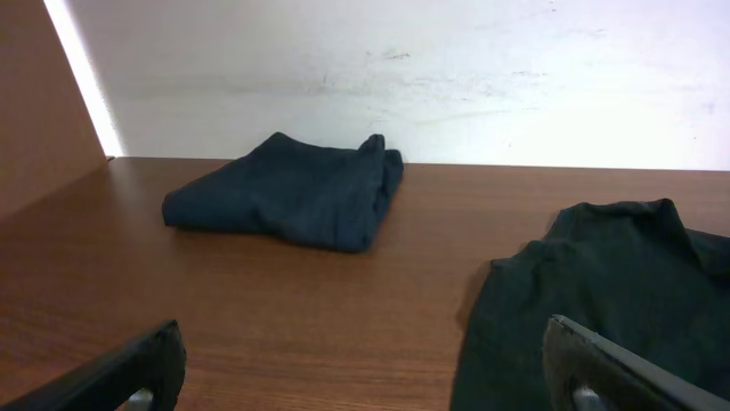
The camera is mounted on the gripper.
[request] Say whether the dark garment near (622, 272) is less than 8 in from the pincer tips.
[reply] no
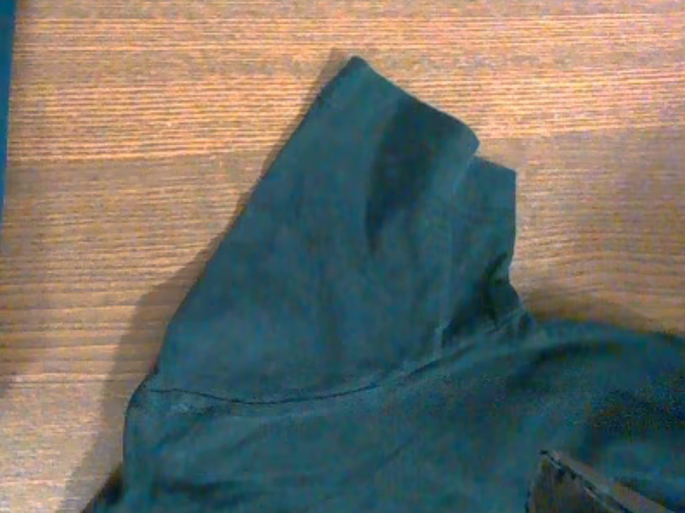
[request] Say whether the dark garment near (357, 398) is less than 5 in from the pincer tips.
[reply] no
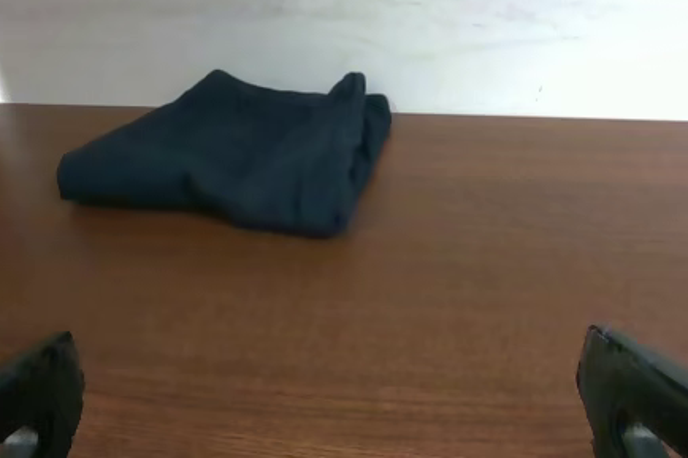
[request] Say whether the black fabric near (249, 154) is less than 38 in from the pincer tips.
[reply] yes
